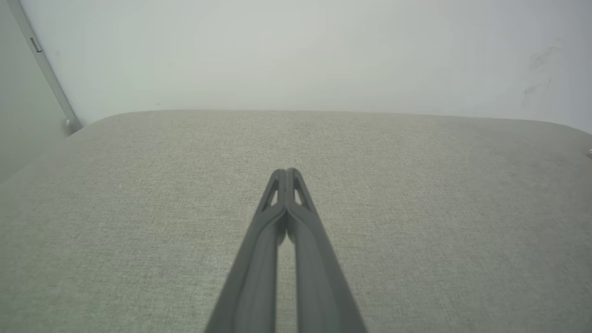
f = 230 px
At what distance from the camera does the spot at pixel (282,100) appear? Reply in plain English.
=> In this image, the depth of the spot at pixel (282,100) is roughly 66.4 centimeters.
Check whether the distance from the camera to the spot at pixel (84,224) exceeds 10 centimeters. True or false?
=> true
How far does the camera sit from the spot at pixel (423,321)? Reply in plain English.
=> The spot at pixel (423,321) is at a depth of 16.3 centimeters.
